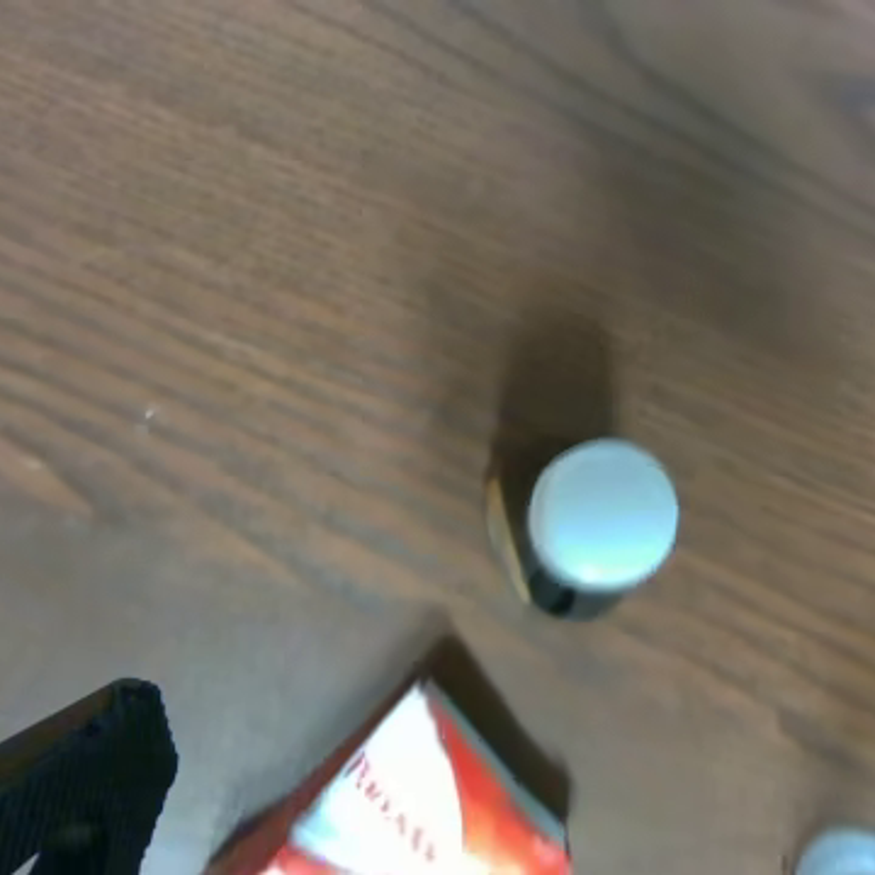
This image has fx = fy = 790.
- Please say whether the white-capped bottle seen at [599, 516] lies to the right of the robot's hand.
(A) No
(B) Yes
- B
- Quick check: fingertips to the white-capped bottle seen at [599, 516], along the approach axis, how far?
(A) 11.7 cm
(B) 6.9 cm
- B
